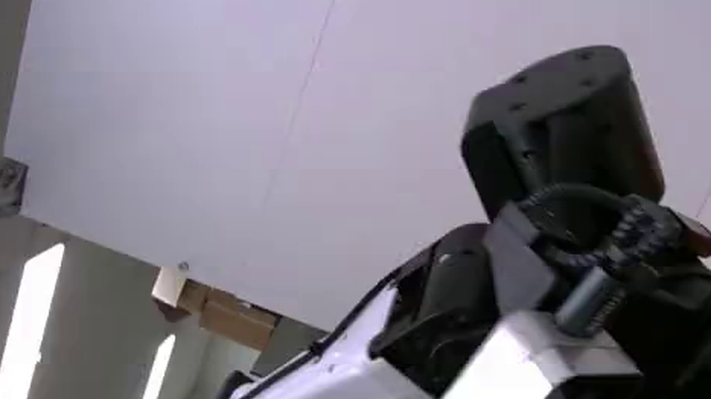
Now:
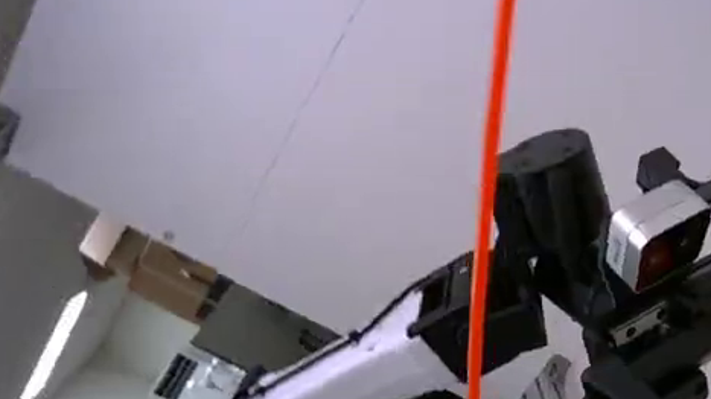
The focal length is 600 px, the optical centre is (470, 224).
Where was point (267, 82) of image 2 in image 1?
[254, 95]
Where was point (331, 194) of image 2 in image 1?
[337, 202]
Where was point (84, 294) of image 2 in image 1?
[172, 337]
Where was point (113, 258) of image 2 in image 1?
[183, 298]
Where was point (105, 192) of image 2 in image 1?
[117, 230]
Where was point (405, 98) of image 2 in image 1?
[398, 89]
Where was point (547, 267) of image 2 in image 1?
moved
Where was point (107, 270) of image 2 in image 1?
[180, 310]
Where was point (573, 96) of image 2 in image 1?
hidden
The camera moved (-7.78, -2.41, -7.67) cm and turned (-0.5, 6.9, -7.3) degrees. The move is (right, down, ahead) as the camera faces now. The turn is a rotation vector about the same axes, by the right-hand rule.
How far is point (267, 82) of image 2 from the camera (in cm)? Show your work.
In image 1: (254, 95)
Lens distortion: small
Corrected for the turn = (254, 95) rotated by (0.5, -6.9, 7.3) degrees = (188, 50)
Parallax in x = 188 − 267 = -79 px
Pixels from centre = 188 − 470 = -282 px
Depth = (focal length × move right − pixels from centre × move ahead) / parallax = (600 × (-7.78) − (-282) × (-7.67)) / (-79) = (-4668 − 2162.94) / (-79) = -6830.94 / (-79) = 86.5 cm
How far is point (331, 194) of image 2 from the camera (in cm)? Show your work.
In image 1: (337, 202)
Lens distortion: small
Corrected for the turn = (337, 202) rotated by (0.5, -6.9, 7.3) degrees = (263, 174)
Parallax in x = 263 − 331 = -68 px
Pixels from centre = 263 − 470 = -207 px
Depth = (focal length × move right − pixels from centre × move ahead) / parallax = (600 × (-7.78) − (-207) × (-7.67)) / (-68) = (-4668 − 1587.69) / (-68) = -6255.69 / (-68) = 92.0 cm
